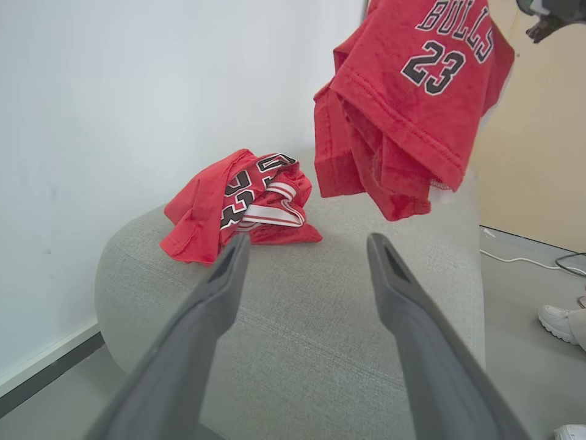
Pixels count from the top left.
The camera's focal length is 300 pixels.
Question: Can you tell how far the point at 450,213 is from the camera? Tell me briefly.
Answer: Relative to the camera, the point at 450,213 sits at a depth of 58.9 cm.

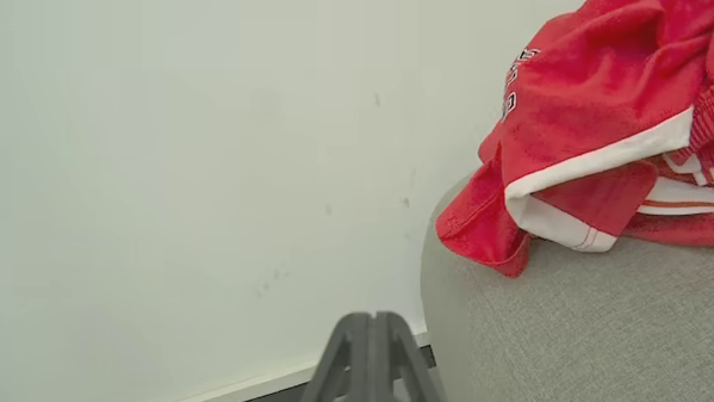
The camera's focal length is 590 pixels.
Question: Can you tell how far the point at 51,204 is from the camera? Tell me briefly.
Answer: Relative to the camera, the point at 51,204 sits at a depth of 67.2 cm.

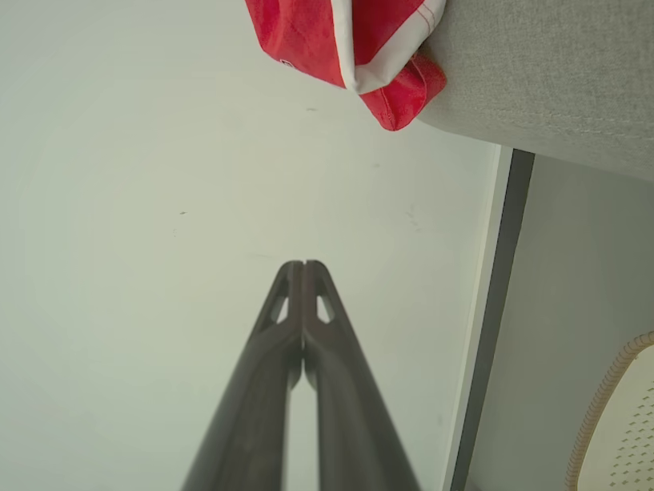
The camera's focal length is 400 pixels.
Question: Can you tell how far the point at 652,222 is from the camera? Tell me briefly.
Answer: Relative to the camera, the point at 652,222 sits at a depth of 47.6 cm.

